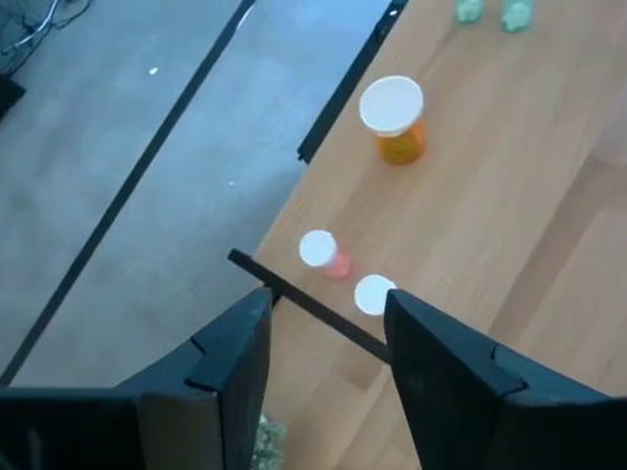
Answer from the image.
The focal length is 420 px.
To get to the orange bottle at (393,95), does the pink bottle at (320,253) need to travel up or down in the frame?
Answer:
up
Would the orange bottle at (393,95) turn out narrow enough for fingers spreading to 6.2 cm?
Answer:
Yep
